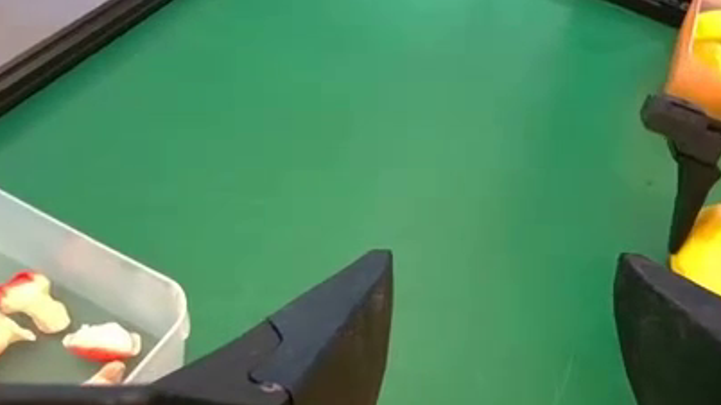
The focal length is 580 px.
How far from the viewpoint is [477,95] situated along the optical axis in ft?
1.667

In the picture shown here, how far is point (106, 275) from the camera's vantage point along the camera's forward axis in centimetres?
31.5

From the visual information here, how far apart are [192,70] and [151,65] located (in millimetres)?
31

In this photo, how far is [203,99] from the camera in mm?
463

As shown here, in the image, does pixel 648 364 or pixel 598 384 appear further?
pixel 598 384

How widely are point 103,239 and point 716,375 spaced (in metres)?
0.370

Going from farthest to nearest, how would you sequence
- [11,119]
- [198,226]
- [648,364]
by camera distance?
1. [11,119]
2. [198,226]
3. [648,364]

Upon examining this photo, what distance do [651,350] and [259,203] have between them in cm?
34.4

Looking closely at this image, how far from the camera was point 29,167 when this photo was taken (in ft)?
1.332

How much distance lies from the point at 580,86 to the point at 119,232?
0.411 metres

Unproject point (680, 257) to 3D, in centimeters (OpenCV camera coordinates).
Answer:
(21.3, 3.7, 36.4)

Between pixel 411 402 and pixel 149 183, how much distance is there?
0.733 ft

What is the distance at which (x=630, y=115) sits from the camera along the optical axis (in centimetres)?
51.9

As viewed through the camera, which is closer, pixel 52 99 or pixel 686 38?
pixel 52 99

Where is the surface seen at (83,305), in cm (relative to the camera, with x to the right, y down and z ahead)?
(-14.9, 5.6, 34.0)

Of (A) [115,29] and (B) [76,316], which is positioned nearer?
(B) [76,316]

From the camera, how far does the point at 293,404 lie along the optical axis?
6.5 centimetres

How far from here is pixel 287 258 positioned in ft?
1.255

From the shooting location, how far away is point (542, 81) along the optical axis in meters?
0.534

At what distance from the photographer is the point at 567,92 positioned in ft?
1.734

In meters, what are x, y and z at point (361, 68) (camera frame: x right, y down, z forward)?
(0.002, -0.118, 0.511)

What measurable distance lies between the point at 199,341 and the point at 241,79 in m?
0.226

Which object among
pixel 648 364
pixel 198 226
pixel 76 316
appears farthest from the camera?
pixel 198 226
